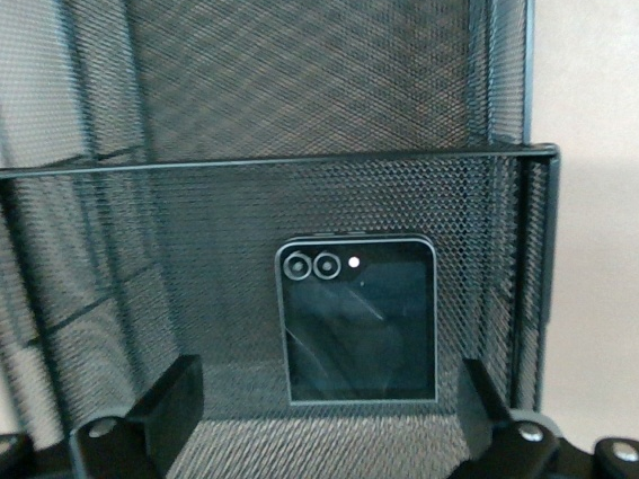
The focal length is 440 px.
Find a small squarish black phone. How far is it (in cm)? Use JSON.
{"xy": [358, 321], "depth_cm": 20.8}
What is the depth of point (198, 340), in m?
0.341
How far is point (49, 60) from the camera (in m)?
0.313
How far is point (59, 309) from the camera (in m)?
0.229
